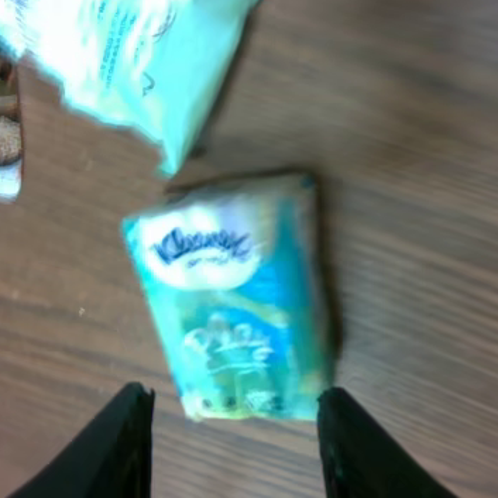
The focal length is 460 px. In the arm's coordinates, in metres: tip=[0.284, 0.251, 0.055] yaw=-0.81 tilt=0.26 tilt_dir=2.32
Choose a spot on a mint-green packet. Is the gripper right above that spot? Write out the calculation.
Mint-green packet: pixel (134, 47)
Going straight down, the gripper lands at: (283, 316)
Error right in the image ≈ -0.041 m
Error up in the image ≈ 0.069 m
Image right, in the arm's axes = (cos(yaw), sin(yaw)) = (cos(-0.81), sin(-0.81)) = (0.689, -0.724)
Image up, in the arm's axes = (-sin(yaw), cos(yaw)) = (0.724, 0.689)
Move = error right × image right + error up × image up = -0.041 × (0.689, -0.724) + 0.069 × (0.724, 0.689) = (0.022, 0.077) m
New position = tip + move = (0.284, 0.251) + (0.022, 0.077) = (0.306, 0.328) m
Distance to move = √(0.022² + 0.077²) = 0.080 m
Lined up (within 0.02 m)? 0.080 ≥ 0.02, so no
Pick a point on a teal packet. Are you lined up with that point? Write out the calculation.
Teal packet: pixel (219, 244)
Going straight down, the gripper lands at: (283, 316)
Error right in the image ≈ -0.019 m
Error up in the image ≈ 0.019 m
Image right, in the arm's axes = (cos(yaw), sin(yaw)) = (cos(-0.81), sin(-0.81)) = (0.689, -0.724)
Image up, in the arm's axes = (-sin(yaw), cos(yaw)) = (0.724, 0.689)
Move = error right × image right + error up × image up = -0.019 × (0.689, -0.724) + 0.019 × (0.724, 0.689) = (0.001, 0.027) m
New position = tip + move = (0.284, 0.251) + (0.001, 0.027) = (0.285, 0.278) m
Distance to move = √(0.001² + 0.027²) = 0.027 m
Lined up (within 0.02 m)? 0.027 ≥ 0.02, so no
